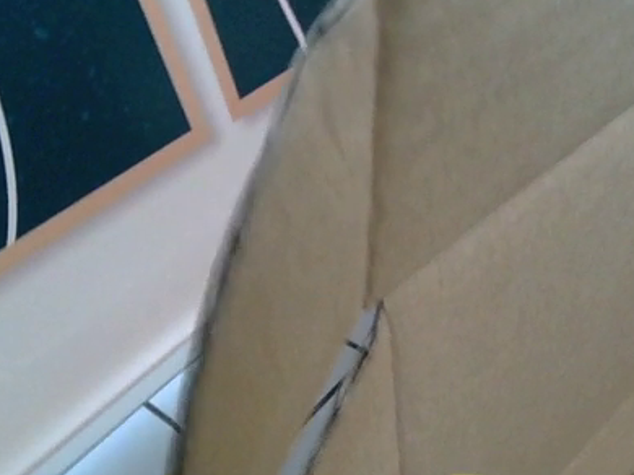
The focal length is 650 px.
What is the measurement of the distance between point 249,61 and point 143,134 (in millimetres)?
93

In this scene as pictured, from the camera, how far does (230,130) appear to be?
0.439 m

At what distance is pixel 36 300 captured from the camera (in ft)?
1.203

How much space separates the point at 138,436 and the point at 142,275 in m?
0.102

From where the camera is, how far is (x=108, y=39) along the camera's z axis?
1.210ft

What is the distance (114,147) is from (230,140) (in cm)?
8.4

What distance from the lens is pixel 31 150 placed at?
0.351 m

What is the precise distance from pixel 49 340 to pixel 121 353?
0.156 ft

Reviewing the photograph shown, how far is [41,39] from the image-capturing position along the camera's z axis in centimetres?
34.3

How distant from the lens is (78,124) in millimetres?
367

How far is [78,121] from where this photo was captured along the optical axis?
366 millimetres

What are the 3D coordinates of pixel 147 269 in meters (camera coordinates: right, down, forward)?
(-0.109, 0.021, 0.413)

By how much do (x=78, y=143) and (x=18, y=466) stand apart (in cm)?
19.0

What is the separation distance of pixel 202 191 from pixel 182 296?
0.237ft

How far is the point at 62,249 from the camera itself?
373 millimetres

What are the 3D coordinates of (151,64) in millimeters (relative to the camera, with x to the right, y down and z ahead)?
(-98, -103, 391)

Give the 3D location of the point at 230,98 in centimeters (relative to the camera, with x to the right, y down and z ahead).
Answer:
(-5.8, -9.2, 43.4)

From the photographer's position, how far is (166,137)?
1.336 feet
